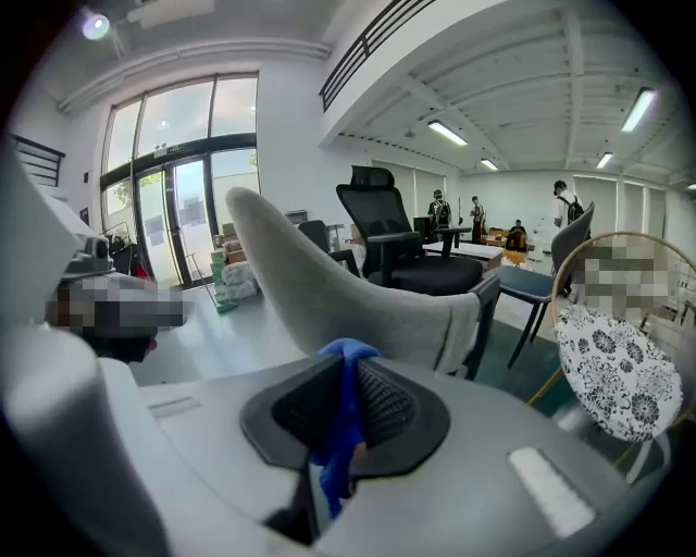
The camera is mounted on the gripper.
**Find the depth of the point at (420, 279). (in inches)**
26.0 in.

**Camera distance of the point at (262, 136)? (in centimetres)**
215.8 cm.

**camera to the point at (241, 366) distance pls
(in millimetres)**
884 mm.

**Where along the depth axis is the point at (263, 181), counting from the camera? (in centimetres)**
243.0 cm.

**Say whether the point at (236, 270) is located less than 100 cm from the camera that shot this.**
No.

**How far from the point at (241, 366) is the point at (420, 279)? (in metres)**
1.184 m.

